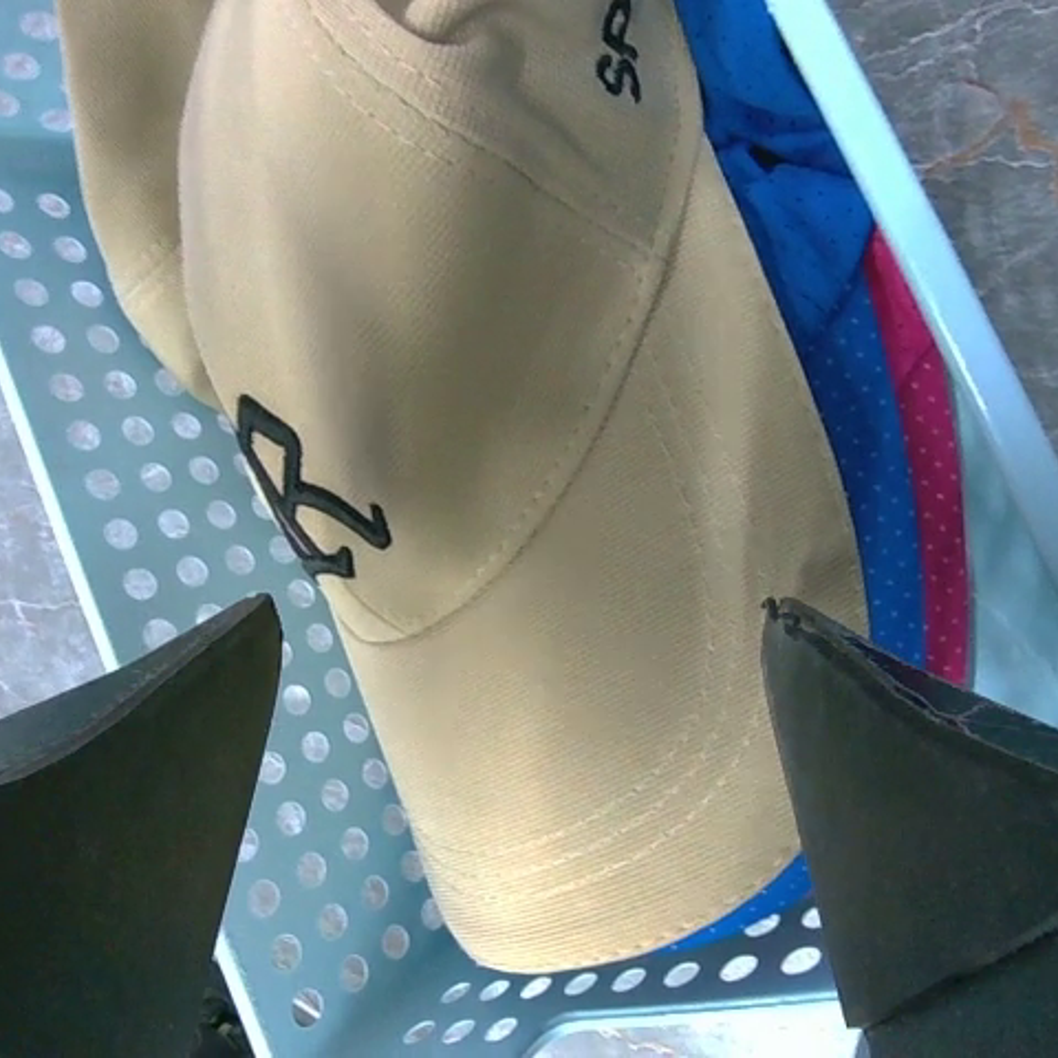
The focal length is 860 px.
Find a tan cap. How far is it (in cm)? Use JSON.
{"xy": [477, 309], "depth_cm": 14.3}
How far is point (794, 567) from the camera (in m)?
0.152
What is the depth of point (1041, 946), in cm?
7.0
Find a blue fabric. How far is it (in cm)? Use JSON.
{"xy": [801, 203], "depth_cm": 15.4}
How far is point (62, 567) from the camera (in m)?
0.396
